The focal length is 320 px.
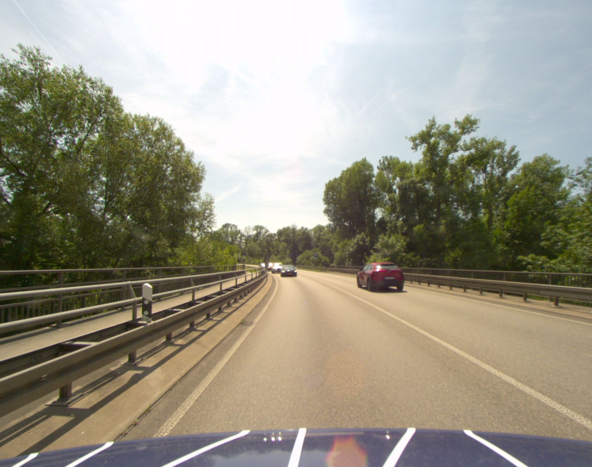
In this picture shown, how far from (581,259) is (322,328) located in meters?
21.2

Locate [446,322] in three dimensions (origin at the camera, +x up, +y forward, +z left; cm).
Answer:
(-244, 848, -414)

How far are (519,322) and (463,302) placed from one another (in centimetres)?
421

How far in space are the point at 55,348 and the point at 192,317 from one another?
2434 millimetres

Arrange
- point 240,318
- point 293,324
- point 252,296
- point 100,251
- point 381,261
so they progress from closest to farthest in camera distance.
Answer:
point 293,324 < point 240,318 < point 252,296 < point 100,251 < point 381,261

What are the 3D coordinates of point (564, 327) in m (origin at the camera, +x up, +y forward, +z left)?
(-2.28, 7.48, -6.57)

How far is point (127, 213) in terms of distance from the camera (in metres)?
19.7

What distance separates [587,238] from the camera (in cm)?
2204

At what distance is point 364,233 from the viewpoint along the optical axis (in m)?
73.8

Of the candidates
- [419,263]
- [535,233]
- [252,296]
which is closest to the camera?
[252,296]

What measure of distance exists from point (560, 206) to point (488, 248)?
70.2 ft

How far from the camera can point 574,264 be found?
20230 millimetres

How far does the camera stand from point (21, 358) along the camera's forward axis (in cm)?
518

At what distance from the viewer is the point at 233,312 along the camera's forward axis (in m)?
10.7

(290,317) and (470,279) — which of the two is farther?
(470,279)

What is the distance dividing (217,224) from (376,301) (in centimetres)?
1256

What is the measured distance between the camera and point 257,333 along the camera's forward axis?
25.3 feet

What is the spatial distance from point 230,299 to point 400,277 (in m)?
8.23

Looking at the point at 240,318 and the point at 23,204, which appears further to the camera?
the point at 23,204

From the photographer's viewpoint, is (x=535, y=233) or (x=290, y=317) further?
(x=535, y=233)

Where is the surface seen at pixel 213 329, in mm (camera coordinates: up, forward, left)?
(-2420, 7924, 2052)

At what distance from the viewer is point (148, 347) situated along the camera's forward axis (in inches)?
178

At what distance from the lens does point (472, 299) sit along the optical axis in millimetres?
12814
